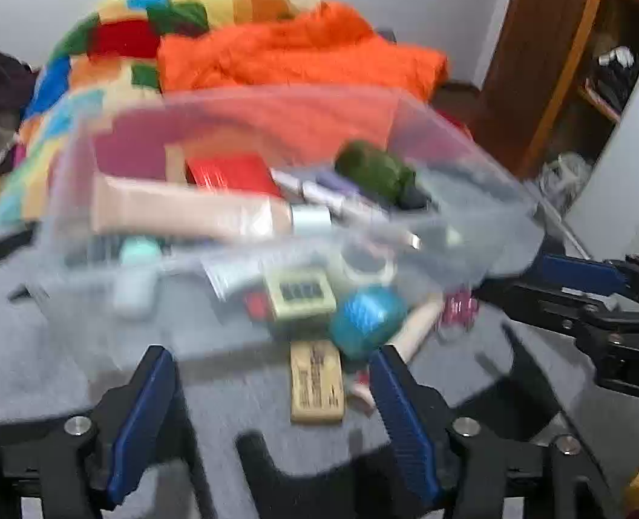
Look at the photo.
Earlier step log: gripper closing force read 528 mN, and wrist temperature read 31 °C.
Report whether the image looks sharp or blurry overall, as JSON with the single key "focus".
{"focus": "blurry"}

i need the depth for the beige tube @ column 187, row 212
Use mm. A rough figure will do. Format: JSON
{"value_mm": 206}

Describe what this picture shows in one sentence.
A clear plastic bin holding tubes, a bottle and other small items sits on a grey surface between black and blue gripper fingers, with colourful fabric behind it.

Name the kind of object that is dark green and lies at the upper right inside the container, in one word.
Bottle

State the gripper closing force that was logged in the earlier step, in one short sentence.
The logged gripper closing force was 528 mN.

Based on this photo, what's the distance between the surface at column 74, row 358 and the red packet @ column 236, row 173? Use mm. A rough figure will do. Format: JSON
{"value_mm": 159}

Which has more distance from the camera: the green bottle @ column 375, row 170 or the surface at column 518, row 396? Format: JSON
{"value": "green bottle @ column 375, row 170"}

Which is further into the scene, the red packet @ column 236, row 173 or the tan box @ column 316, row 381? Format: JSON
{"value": "red packet"}

